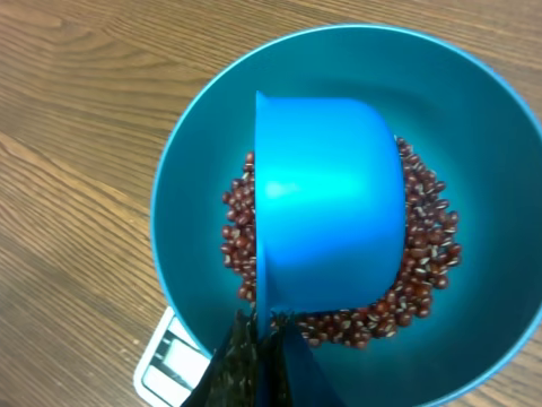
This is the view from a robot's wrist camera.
Is the scoop small enough across to fit a 28 mm opening?
no

From end to end, how long is the scoop? A rough figure will do.
70 mm

What's the depth to the scale? A rough figure will do.
227 mm

whats closer to the camera the scoop or the round blue bowl at (448, 105)
the scoop

